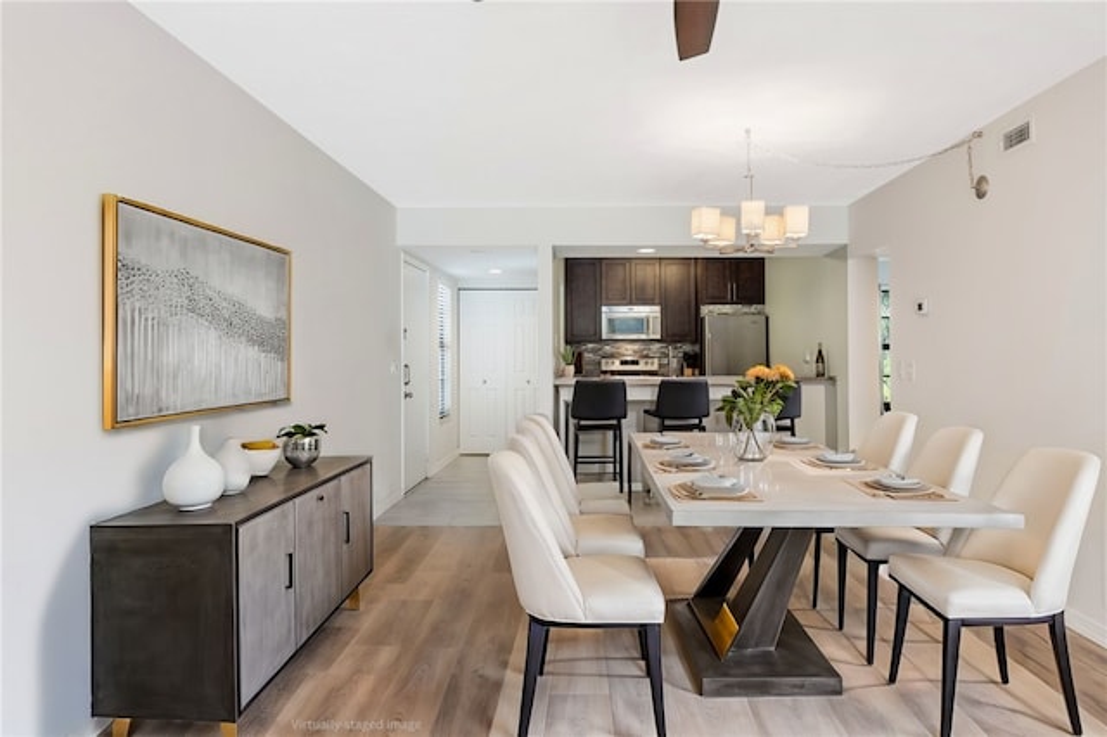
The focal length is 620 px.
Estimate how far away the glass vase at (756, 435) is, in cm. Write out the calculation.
Edges: (763, 414), (762, 461)
Physical size ≈ 22.0 cm
Size in the image = √((763 − 762)² + (461 − 414)²) = 47 px
Depth = focal length × physical size / size in the image = 620 × 22.0 / 47 = 290.2 cm
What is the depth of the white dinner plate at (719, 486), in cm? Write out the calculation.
Edges: (691, 485), (746, 485)
Physical size ≈ 18.8 cm
Size in the image = 746 − 691 = 55 px
Depth = focal length × physical size / size in the image = 620 × 18.8 / 55 = 211.9 cm
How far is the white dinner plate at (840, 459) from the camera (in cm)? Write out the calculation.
Edges: (815, 458), (860, 460)
Physical size ≈ 19.7 cm
Size in the image = √((860 − 815)² + (460 − 458)²) = 45 px
Depth = focal length × physical size / size in the image = 620 × 19.7 / 45 = 271.4 cm
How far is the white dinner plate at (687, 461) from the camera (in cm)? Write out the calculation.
Edges: (668, 461), (711, 461)
Physical size ≈ 18.6 cm
Size in the image = 711 − 668 = 43 px
Depth = focal length × physical size / size in the image = 620 × 18.6 / 43 = 268.2 cm
